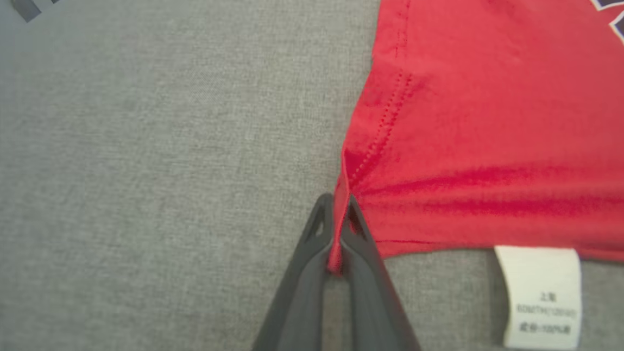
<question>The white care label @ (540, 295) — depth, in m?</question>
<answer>Around 0.082 metres.</answer>
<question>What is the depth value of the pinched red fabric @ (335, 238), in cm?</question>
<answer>Roughly 8.4 centimetres from the viewpoint.</answer>
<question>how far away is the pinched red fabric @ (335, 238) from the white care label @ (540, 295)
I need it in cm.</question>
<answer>About 6.8 centimetres apart.</answer>
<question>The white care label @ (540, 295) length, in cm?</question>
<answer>I make the white care label @ (540, 295) about 3.4 centimetres.</answer>
